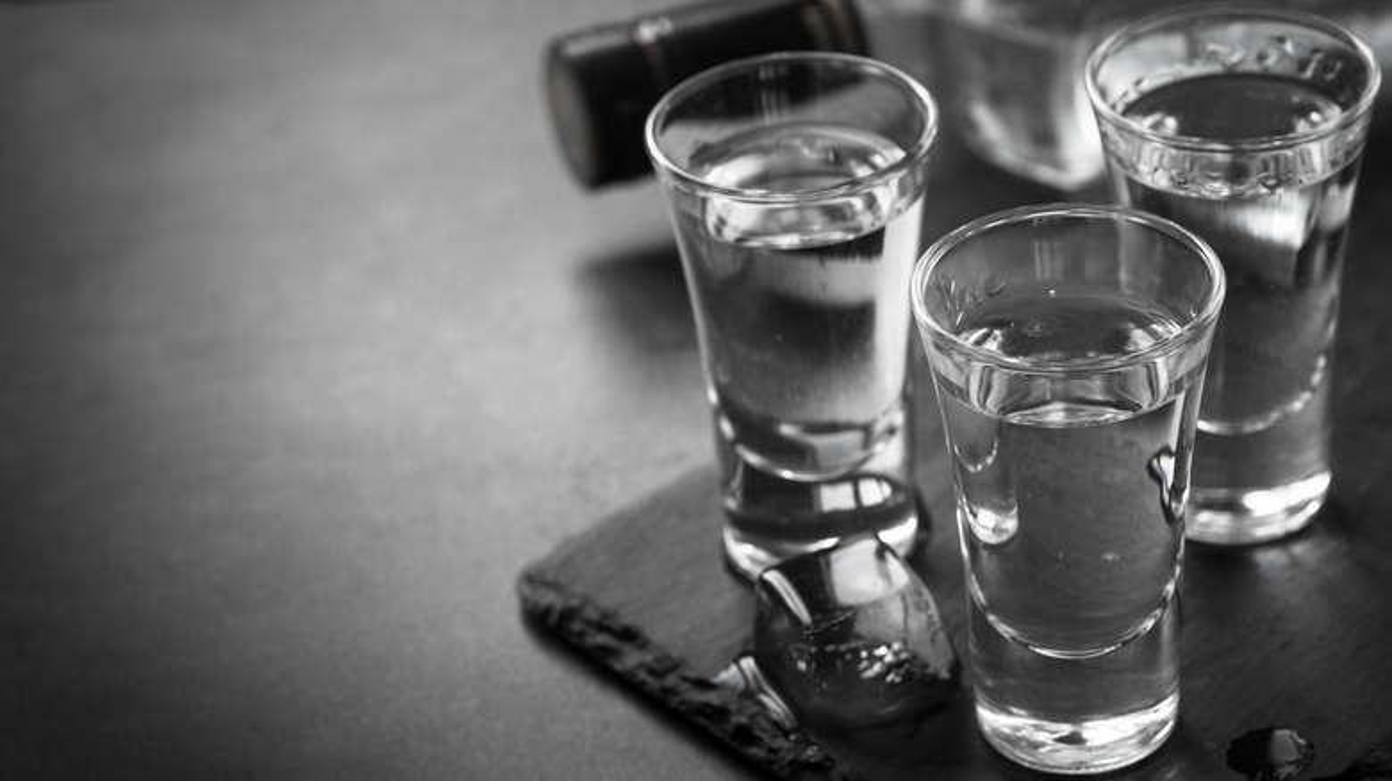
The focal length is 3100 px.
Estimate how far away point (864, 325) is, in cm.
51.6
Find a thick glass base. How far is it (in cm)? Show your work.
Position in the image: (1078, 737)
Opposite edges: (986, 739), (1173, 730)
Apparent size = √((1173 − 986)² + (739 − 730)²) = 187 px
Physical size ≈ 3.0 cm
Depth = focal length × physical size ÷ apparent size = 3100 × 3.0 ÷ 187 = 49.7 cm
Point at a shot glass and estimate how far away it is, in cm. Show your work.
Position in the image: (1071, 466)
Opposite edges: (1066, 204), (1077, 771)
Apparent size = √((1077 − 1066)² + (771 − 204)²) = 567 px
Physical size ≈ 8.8 cm
Depth = focal length × physical size ÷ apparent size = 3100 × 8.8 ÷ 567 = 48.1 cm
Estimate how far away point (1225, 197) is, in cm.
50.1
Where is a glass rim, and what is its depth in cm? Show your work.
Position in the image: (1069, 213)
Opposite edges: (909, 291), (1226, 284)
Apparent size = √((1226 − 909)² + (291 − 284)²) = 317 px
Physical size ≈ 4.8 cm
Depth = focal length × physical size ÷ apparent size = 3100 × 4.8 ÷ 317 = 46.9 cm
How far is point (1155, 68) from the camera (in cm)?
52.7
